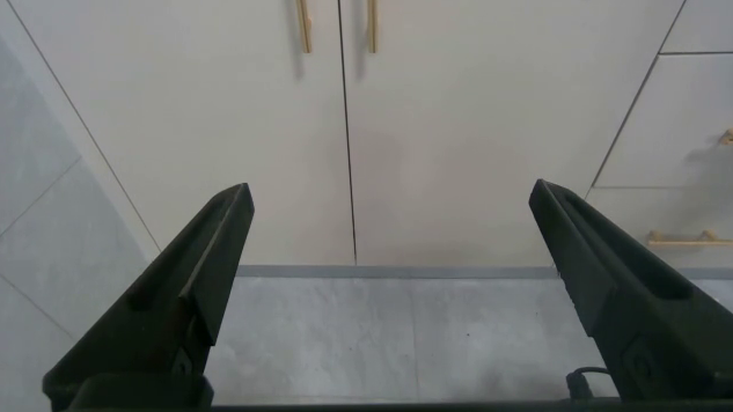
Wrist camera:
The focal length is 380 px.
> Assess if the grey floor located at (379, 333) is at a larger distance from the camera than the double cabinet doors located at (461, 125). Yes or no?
Yes.
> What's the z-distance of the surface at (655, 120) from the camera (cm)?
54.2
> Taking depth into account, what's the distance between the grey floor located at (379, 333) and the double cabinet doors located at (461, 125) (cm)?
47.9
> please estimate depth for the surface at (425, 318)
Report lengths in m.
0.825
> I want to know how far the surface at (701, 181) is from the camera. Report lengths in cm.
61.8
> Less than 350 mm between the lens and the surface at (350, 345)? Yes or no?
No.
